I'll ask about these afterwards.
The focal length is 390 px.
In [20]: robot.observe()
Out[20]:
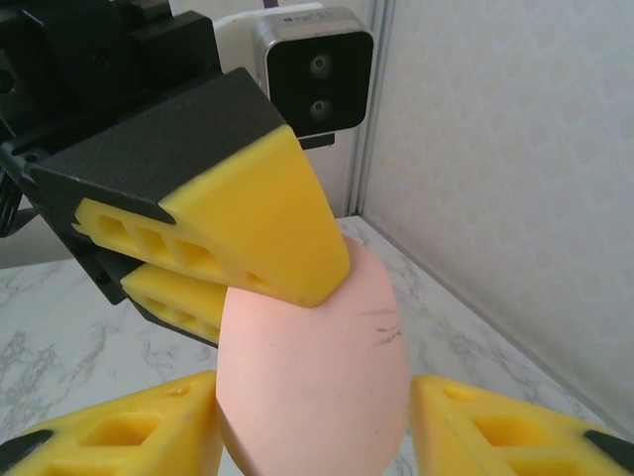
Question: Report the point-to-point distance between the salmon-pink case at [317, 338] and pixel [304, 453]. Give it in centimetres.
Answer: 2.2cm

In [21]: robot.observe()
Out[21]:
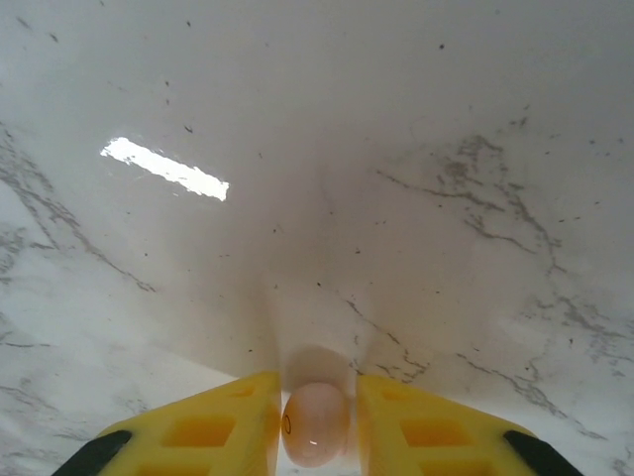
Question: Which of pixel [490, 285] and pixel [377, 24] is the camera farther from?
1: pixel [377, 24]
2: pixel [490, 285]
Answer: 2

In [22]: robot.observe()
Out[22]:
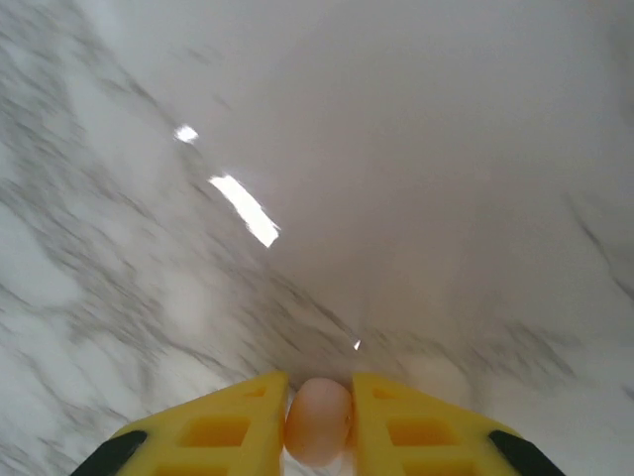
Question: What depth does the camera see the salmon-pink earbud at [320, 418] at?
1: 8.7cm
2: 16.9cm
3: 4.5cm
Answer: 1

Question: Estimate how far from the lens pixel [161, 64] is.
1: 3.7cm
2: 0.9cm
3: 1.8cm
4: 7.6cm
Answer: 4

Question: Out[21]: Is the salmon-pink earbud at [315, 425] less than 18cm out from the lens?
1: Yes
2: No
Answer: 1

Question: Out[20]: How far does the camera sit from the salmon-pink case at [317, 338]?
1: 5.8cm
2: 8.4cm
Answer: 2

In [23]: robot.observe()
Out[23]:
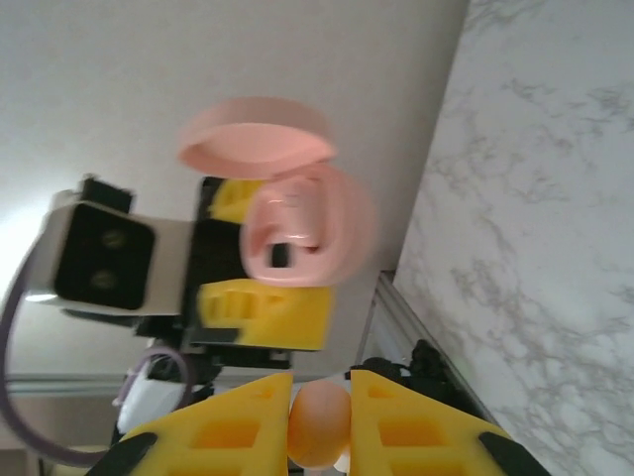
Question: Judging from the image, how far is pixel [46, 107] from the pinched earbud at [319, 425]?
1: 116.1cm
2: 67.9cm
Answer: 2

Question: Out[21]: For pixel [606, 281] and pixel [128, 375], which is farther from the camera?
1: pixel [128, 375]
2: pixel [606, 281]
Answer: 1

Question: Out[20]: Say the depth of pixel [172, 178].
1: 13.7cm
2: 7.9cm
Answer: 2

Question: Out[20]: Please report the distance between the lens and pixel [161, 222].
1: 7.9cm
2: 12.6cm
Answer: 1

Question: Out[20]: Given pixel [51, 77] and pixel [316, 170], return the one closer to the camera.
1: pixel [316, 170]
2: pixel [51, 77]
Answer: 2

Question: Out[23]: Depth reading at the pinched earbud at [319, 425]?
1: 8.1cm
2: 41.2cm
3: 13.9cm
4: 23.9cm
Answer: 1

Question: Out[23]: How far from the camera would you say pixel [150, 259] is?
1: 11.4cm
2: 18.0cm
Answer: 2

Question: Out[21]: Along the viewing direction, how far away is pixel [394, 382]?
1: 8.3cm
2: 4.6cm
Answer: 1

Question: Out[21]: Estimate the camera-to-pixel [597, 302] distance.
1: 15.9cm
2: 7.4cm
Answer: 2

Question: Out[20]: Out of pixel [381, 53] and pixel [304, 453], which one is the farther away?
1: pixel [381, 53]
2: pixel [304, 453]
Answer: 1

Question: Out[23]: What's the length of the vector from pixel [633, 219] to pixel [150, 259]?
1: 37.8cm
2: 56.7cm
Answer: 1

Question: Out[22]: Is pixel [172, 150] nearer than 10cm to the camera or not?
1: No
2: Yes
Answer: 2

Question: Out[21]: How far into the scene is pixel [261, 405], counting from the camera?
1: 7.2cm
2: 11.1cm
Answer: 1

